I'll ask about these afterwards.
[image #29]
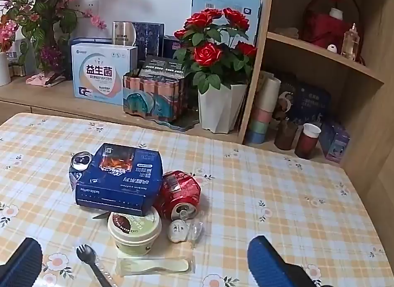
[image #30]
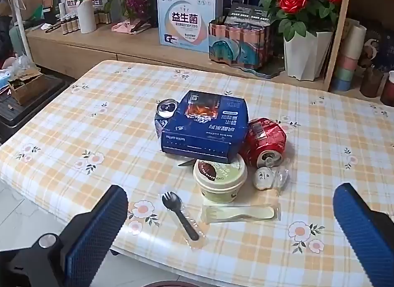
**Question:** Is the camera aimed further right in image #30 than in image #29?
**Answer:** no

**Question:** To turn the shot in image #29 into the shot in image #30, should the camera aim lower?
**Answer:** yes

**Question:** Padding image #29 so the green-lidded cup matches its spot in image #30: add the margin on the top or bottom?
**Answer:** bottom

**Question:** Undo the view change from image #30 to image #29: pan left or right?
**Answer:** left

